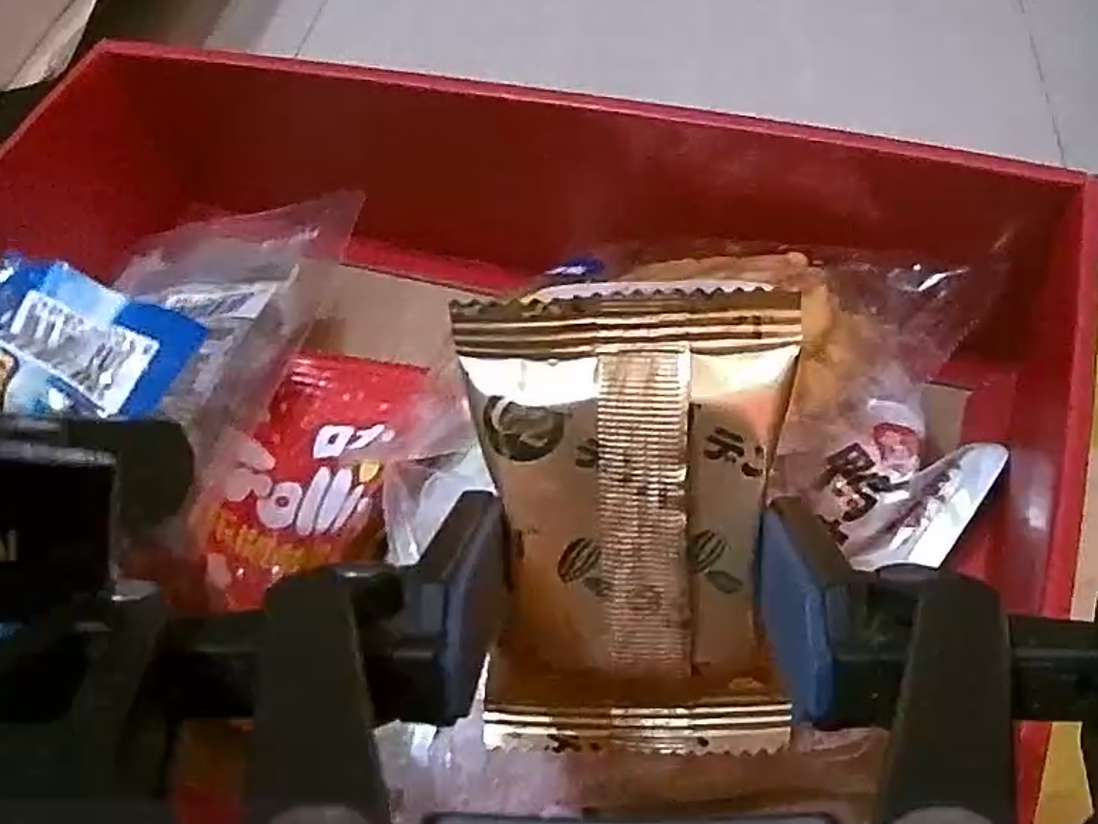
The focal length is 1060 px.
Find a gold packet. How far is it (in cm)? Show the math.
Position in the image: (630, 412)
Endpoints: (627, 288), (627, 709)
Size in the image = 709 − 288 = 421 px
Real size ≈ 5.7 cm
Depth = focal length × real size ÷ size in the image = 1060 × 5.7 ÷ 421 = 14.4 cm
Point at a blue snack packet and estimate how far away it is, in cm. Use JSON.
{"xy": [44, 341], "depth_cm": 23.0}
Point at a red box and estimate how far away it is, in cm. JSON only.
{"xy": [479, 180], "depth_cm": 26.9}
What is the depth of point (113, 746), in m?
0.060
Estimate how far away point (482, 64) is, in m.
0.791
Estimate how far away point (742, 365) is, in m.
0.137
